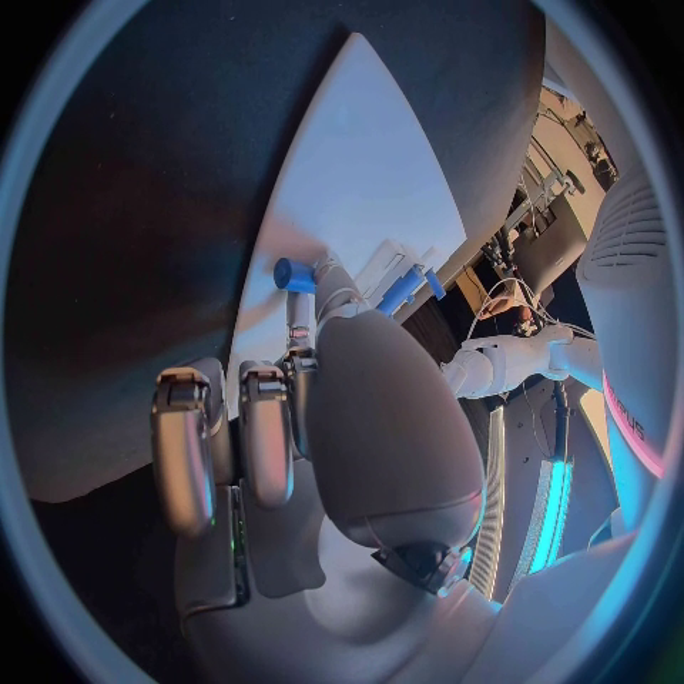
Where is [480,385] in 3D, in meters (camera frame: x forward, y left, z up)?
(0.335, -0.305, -0.075)

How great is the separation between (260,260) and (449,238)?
0.276 m

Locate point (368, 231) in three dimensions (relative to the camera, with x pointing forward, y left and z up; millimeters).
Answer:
(126, -22, 62)

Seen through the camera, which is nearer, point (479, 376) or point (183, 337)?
point (183, 337)

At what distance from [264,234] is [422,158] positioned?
0.340 feet

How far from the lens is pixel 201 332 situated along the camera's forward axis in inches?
4.18

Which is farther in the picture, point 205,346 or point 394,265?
point 394,265

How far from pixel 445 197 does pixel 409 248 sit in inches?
2.29

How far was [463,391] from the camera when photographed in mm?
343

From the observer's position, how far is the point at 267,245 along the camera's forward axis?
8.5cm

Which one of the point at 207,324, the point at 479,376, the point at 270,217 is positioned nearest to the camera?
the point at 270,217

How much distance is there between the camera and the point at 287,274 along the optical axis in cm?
9.8

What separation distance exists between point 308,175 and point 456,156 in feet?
0.419

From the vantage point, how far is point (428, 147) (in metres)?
0.088

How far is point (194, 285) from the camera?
7.9 centimetres

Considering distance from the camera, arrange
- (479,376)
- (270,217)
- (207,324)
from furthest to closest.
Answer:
(479,376)
(207,324)
(270,217)

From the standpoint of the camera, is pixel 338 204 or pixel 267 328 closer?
pixel 338 204

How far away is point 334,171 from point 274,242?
3.9 centimetres

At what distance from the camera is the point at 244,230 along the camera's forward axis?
3.01 inches

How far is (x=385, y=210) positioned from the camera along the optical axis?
0.384 feet

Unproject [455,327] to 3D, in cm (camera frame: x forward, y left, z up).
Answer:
(256.6, -178.3, 17.6)

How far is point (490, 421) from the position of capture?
2475 millimetres

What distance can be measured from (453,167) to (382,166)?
8.8cm
